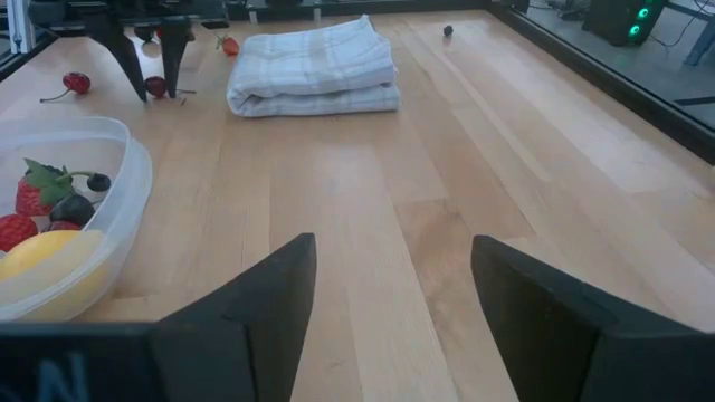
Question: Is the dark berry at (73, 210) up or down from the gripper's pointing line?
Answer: Go down.

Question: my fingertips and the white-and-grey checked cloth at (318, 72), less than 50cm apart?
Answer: Yes

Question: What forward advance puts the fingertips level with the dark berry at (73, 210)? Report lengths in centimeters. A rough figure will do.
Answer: It's 12cm.

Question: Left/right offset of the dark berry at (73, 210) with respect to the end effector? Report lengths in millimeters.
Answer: 196mm to the left.

